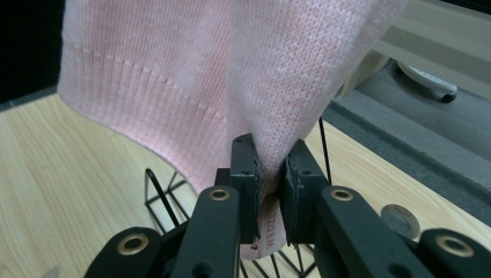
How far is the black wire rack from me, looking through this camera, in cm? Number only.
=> 28.7
